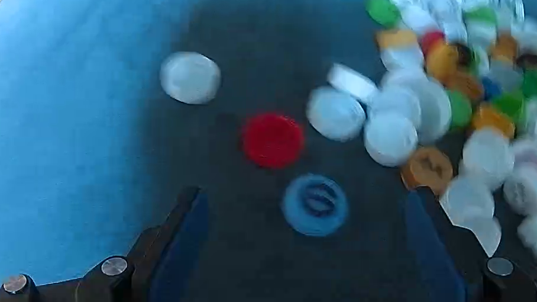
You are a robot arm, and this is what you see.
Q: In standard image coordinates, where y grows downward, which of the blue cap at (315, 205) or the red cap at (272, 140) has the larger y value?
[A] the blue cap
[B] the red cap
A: A
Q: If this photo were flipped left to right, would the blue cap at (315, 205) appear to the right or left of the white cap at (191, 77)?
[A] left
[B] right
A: A
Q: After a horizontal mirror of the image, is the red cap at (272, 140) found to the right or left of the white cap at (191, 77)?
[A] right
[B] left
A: B
